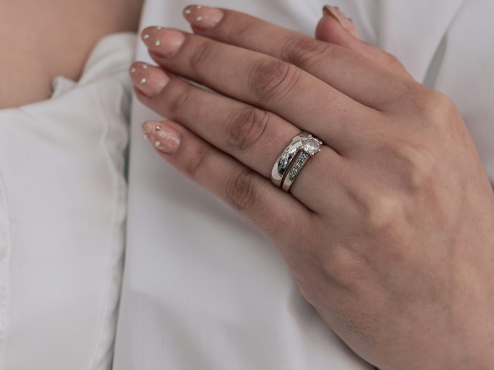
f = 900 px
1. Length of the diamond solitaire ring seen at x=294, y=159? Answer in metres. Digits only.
0.021
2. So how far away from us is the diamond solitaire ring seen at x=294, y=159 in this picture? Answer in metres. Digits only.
0.300
